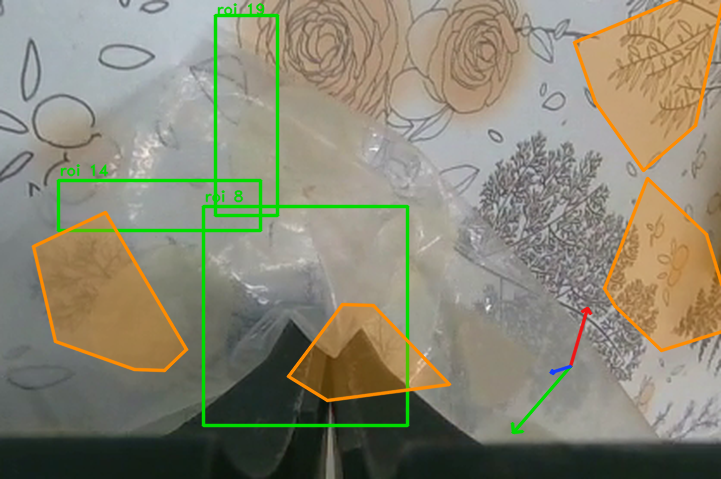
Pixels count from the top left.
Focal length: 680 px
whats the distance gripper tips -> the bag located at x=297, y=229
2.4 cm

